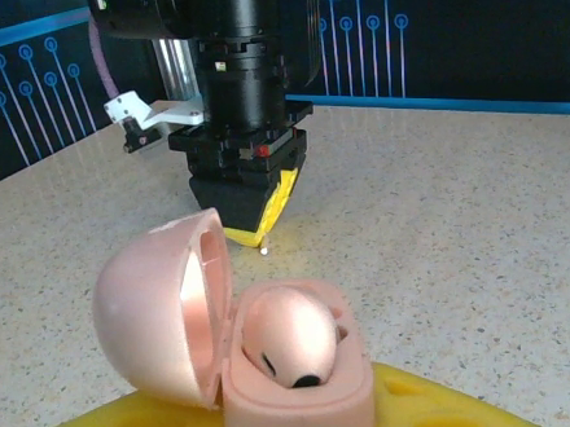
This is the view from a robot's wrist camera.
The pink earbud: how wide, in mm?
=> The pink earbud is roughly 13 mm across.
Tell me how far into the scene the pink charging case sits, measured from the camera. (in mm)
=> From the lens, the pink charging case is about 58 mm away.
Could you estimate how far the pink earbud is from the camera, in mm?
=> From the look of it, the pink earbud is 64 mm from the camera.
